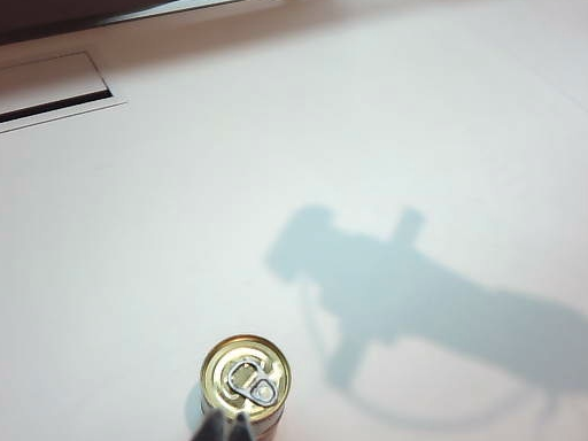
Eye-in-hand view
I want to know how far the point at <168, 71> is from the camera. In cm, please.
Around 62 centimeters.
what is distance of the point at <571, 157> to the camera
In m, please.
Around 0.60 meters.
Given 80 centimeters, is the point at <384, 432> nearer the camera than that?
Yes.
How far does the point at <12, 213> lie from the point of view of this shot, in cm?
Around 46 centimeters.
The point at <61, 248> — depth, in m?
Around 0.44 meters.
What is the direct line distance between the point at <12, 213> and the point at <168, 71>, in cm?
Around 25 centimeters.
